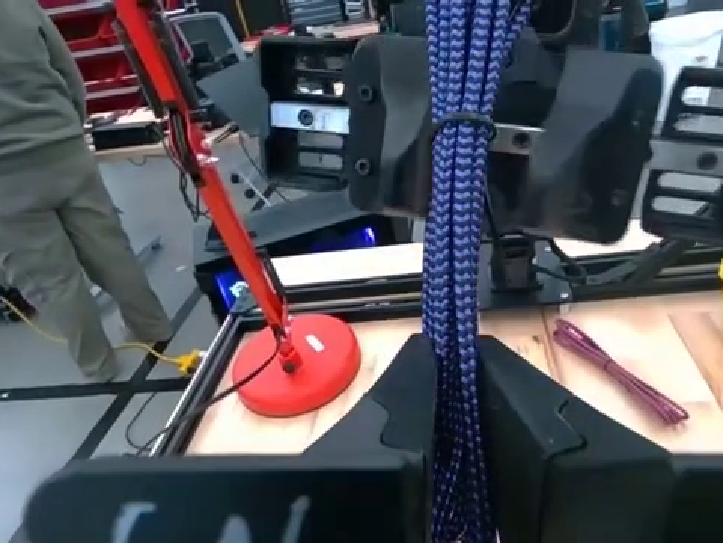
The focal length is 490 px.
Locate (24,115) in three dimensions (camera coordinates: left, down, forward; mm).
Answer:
(980, -457, 1531)

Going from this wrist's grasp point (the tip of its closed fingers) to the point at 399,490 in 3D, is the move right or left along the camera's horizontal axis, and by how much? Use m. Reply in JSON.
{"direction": "left", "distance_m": 0.019}

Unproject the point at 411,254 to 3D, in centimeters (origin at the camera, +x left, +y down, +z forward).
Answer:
(-7.9, -2.7, 74.8)

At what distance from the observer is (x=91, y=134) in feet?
6.701

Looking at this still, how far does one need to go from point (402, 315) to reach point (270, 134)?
456 mm

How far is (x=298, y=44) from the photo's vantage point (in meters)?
0.189

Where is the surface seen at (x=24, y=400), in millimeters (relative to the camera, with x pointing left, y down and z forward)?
(1358, 524, 2109)

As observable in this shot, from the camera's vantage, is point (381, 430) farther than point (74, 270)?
No

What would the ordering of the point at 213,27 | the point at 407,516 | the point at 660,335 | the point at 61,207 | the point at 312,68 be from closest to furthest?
the point at 407,516, the point at 312,68, the point at 660,335, the point at 61,207, the point at 213,27

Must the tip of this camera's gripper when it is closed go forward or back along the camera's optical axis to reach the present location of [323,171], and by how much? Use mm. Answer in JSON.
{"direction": "forward", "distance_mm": 95}

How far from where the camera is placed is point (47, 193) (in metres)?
1.648

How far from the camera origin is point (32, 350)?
7.885 ft

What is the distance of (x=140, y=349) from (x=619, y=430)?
2418mm

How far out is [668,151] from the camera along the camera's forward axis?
0.510ft

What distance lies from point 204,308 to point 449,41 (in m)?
2.474

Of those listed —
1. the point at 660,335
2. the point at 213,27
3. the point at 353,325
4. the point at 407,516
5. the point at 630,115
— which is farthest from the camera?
the point at 213,27

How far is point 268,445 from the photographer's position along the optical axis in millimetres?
505

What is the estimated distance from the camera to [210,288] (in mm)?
1275

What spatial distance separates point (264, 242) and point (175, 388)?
1005mm

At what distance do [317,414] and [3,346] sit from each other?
257.1 centimetres

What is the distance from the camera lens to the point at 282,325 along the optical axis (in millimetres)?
526

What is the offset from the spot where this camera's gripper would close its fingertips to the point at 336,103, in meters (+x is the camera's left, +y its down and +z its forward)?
(0.031, -0.085, 0.083)

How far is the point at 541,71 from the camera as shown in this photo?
0.545 ft

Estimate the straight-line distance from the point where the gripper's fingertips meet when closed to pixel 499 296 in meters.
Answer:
0.511

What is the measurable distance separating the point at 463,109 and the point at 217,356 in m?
0.576

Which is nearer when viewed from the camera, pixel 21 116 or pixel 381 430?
pixel 381 430

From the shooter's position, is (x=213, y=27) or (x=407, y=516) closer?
(x=407, y=516)
